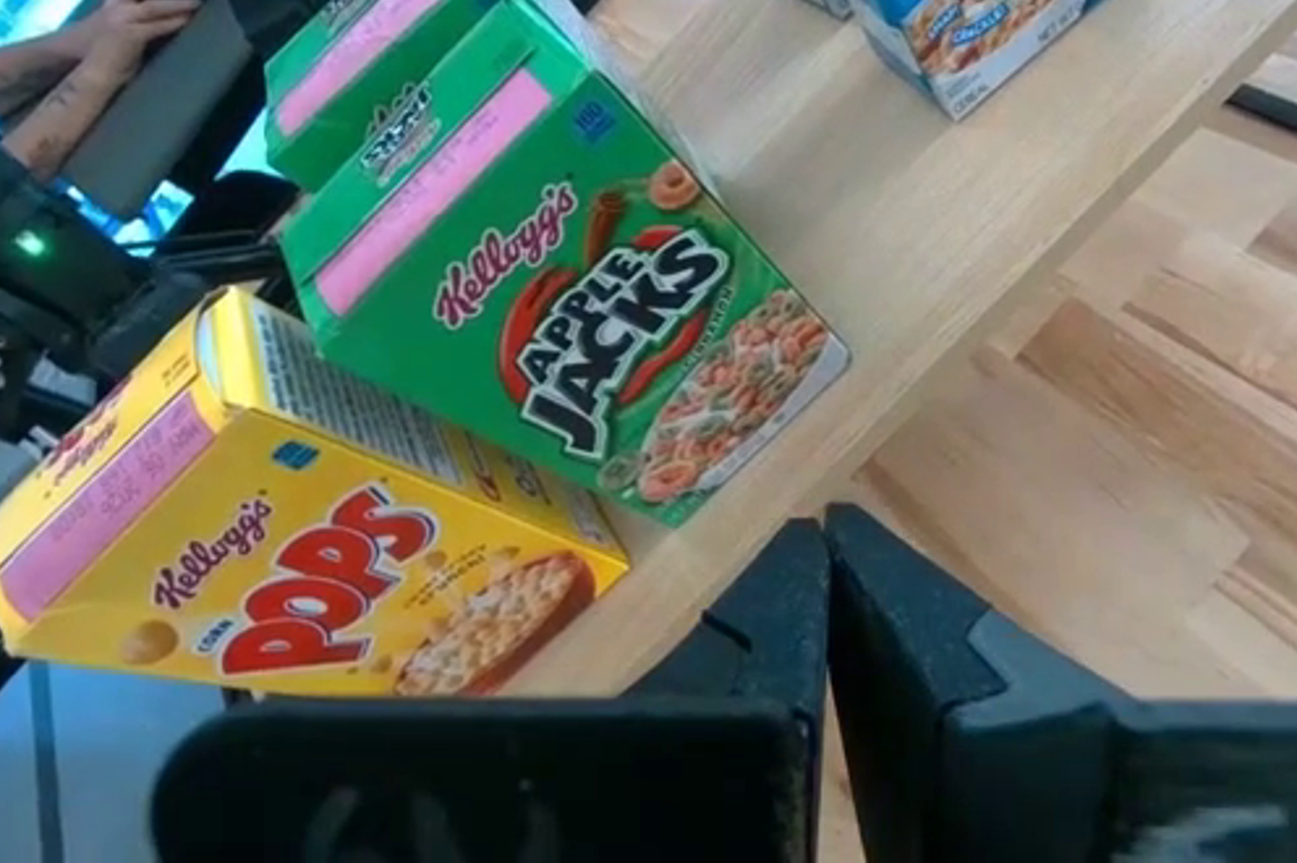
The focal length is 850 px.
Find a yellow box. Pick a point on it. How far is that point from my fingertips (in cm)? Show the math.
Where the fingertips would meet: at (821, 538), depth ≈ 10.9 cm
Yellow box: at (262, 537), depth ≈ 17.6 cm
Forward = object depth - fingertip depth = 17.6 - 10.9 = 6.7 cm
Right of the fingertips ≈ -11.0 cm
Down from the fingertips ≈ 1.1 cm
Distance = √(forward² + right² + down²) = √(6.7² + (-11.0)² + 1.1²) = 12.9 cm
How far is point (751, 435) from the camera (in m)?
0.23
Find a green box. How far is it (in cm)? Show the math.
Location: (534, 283)
Edges: (434, 410), (690, 170)
Apparent size = √((690 - 434)² + (410 - 170)²) = 351 px
Real size ≈ 7.1 cm
Distance = focal length × real size / apparent size = 850 × 7.1 / 351 = 17.2 cm
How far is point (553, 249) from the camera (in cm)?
16.5
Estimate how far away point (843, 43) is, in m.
0.29
